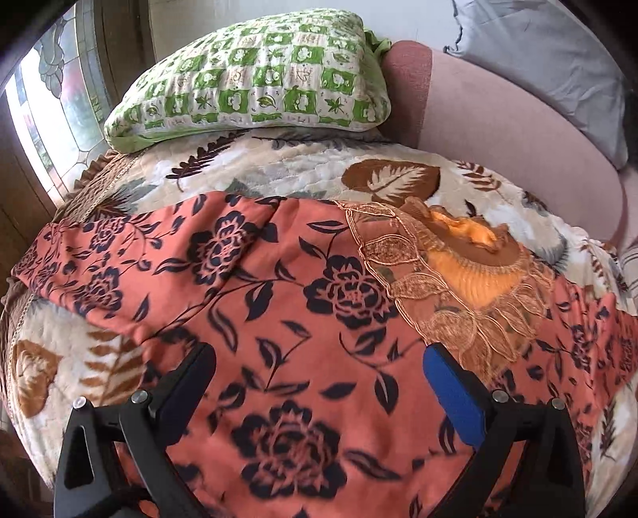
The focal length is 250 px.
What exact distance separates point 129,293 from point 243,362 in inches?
5.19

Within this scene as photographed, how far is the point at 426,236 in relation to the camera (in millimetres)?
213

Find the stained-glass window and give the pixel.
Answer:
(51, 111)

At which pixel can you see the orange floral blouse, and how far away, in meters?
[303, 318], 0.177 meters

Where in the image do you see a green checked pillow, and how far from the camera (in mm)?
[255,79], 253 mm

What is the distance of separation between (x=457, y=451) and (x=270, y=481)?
133 millimetres

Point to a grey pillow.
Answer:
(550,60)

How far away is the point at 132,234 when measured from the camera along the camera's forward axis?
0.720 feet

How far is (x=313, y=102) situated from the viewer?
0.274 meters

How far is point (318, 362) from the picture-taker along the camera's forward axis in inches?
6.34

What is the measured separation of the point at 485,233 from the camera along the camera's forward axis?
0.232m

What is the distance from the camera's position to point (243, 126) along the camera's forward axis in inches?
12.12

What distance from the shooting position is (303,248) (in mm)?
206

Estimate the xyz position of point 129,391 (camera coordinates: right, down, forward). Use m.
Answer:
(-0.141, 0.088, 0.126)

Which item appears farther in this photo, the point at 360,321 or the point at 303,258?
the point at 303,258

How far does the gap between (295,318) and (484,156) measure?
450mm

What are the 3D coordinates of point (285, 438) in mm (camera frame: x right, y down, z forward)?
(-20, 104, 128)

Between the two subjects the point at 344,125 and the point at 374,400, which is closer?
the point at 374,400

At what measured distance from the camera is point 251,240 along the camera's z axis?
20.6 centimetres

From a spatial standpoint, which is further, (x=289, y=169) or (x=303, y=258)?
(x=289, y=169)

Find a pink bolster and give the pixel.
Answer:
(510, 132)

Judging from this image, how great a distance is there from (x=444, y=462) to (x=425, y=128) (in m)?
0.482
